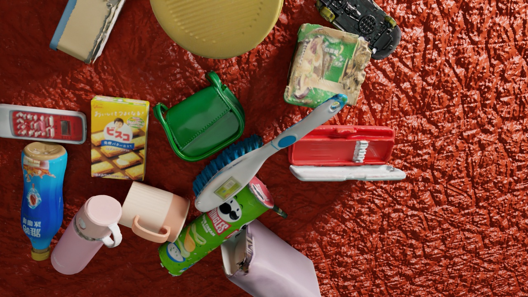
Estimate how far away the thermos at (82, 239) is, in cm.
64.2
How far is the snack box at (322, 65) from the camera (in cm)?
59.8
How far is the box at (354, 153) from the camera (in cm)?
67.5
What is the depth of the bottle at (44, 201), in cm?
64.8
